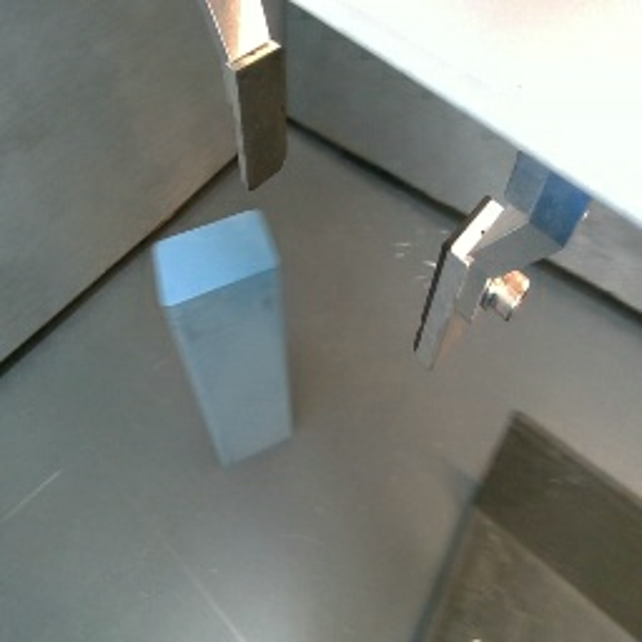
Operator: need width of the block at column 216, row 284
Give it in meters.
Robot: I'd estimate 0.039 meters.
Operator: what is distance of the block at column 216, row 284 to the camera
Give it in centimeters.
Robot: That's 13.5 centimeters.
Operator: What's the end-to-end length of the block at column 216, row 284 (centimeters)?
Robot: I make the block at column 216, row 284 about 10.0 centimeters.
